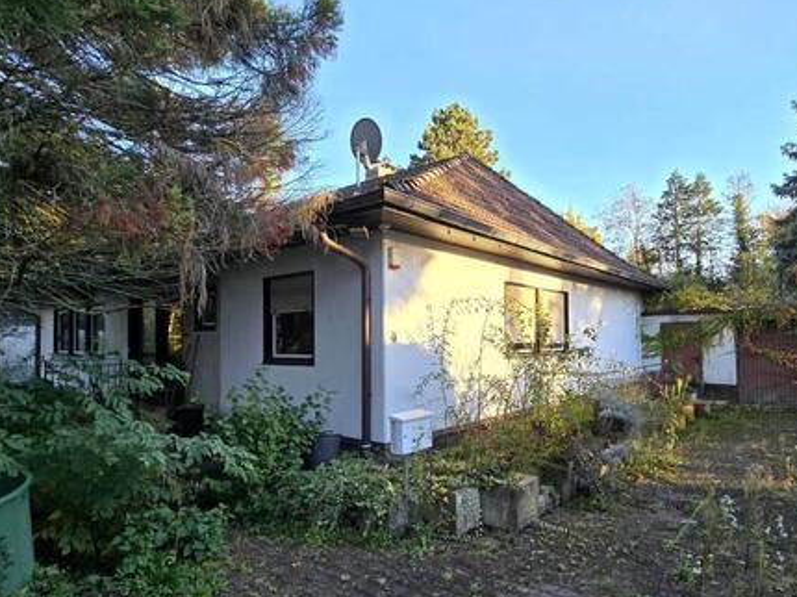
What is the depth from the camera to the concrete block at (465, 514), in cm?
436.3
